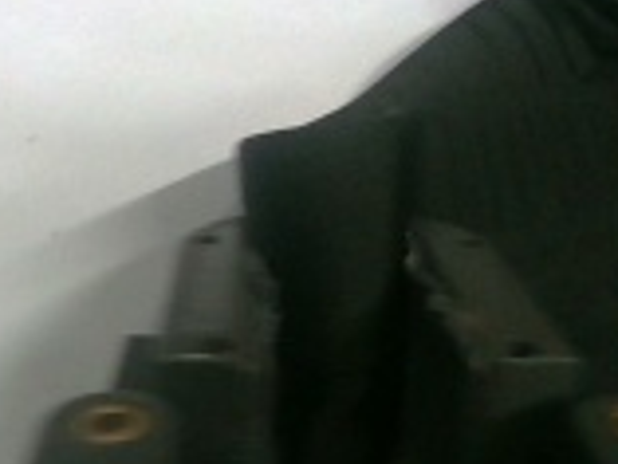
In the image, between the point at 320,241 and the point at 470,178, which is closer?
the point at 320,241

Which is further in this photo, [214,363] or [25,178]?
[25,178]

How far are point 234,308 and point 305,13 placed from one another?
7.6 centimetres

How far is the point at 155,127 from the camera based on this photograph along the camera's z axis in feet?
0.413

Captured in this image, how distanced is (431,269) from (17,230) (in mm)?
55

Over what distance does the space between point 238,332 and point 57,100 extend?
60mm

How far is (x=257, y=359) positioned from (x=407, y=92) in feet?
0.200

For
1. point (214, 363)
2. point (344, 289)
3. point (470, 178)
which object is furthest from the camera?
point (470, 178)

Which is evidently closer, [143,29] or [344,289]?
[344,289]

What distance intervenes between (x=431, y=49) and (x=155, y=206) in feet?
0.166

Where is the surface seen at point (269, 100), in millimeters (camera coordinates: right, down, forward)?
(-6, -20, 134)

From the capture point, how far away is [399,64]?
0.444 ft

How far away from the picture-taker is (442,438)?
8.2 cm

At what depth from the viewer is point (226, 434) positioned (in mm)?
75

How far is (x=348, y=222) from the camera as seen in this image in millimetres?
103

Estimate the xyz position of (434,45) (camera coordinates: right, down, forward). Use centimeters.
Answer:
(1.9, -2.9, 13.7)

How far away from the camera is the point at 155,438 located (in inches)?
2.64

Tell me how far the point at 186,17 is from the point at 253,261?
5.8 cm

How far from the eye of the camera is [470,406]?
0.250 feet

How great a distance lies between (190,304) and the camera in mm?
85

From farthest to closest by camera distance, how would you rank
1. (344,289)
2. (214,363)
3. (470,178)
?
(470,178), (344,289), (214,363)

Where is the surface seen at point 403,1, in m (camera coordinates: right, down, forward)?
(0.016, -0.041, 0.154)

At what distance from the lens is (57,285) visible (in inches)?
4.28
